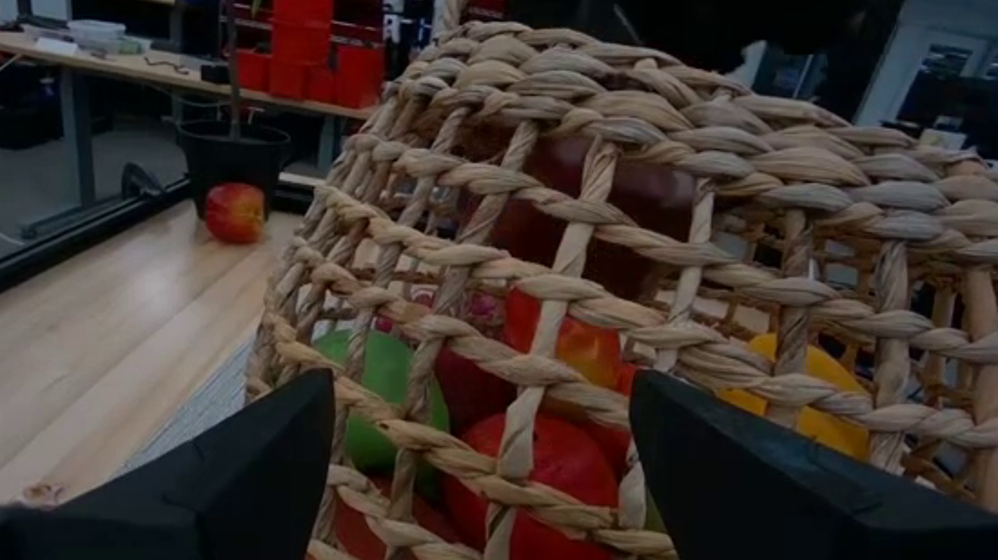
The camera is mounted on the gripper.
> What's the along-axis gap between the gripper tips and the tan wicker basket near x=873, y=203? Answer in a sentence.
The tan wicker basket near x=873, y=203 lies ahead of the gripper tips, along the gripper axis, by 4.7cm.
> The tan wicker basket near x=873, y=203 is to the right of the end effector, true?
yes
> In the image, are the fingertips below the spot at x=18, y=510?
No.
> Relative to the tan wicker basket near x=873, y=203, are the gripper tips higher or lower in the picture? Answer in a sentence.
The gripper tips are lower in the picture.
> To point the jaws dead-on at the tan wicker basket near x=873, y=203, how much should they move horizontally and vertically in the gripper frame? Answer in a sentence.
The alignment correction needed for the tan wicker basket near x=873, y=203 in the gripper's frame is 9.7cm to the right and 2.9cm up.
